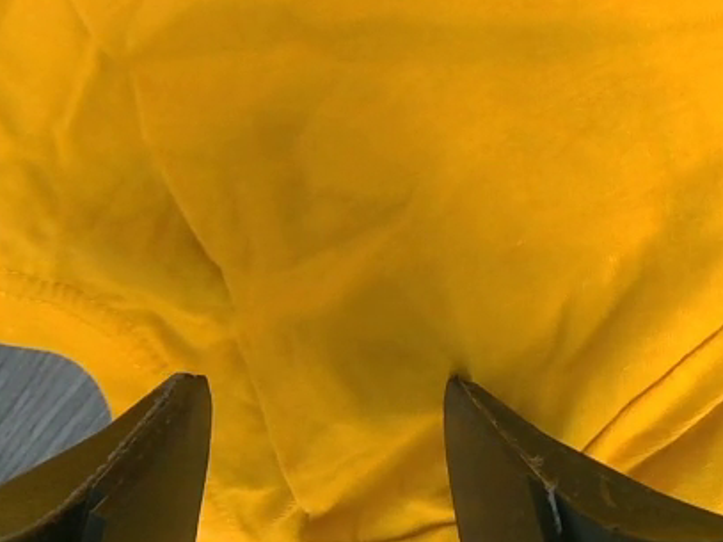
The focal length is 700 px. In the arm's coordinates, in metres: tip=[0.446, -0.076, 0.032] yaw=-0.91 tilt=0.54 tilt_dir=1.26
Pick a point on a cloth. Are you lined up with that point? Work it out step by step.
Cloth: at (329, 144)
Going straight down, the gripper lands at: (333, 380)
Offset right in the picture ~ -0.002 m
Offset up in the picture ~ 0.051 m
Picture right, in the arm's axes = (cos(yaw), sin(yaw)) = (cos(-0.91), sin(-0.91)) = (0.614, -0.790)
Picture up, in the arm's axes = (-sin(yaw), cos(yaw)) = (0.790, 0.614)
Move = offset right * picture right + offset up * picture up = -0.002 * (0.614, -0.790) + 0.051 * (0.790, 0.614) = (0.039, 0.033) m
Goal = tip + move = (0.446, -0.076) + (0.039, 0.033) = (0.485, -0.043) m
Distance to move = sqrt(0.039**2 + 0.033**2) = 0.051 m
Lined up (within 0.02 m)? 0.051 >= 0.02, so no
